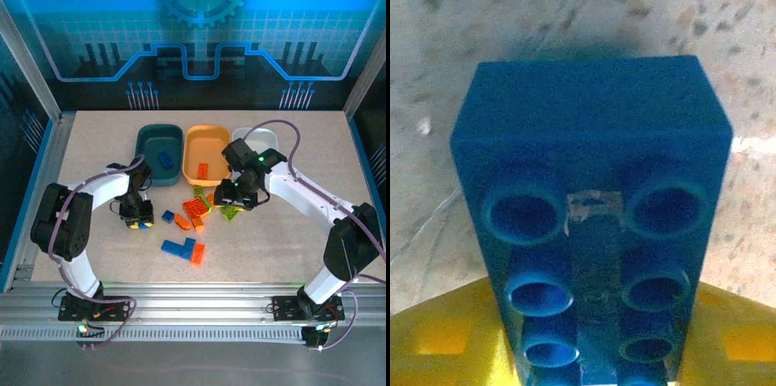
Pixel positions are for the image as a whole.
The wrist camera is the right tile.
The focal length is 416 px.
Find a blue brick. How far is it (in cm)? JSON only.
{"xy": [593, 149], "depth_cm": 5.0}
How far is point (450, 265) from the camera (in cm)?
9.6
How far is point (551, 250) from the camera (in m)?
0.060
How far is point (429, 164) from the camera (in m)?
0.080
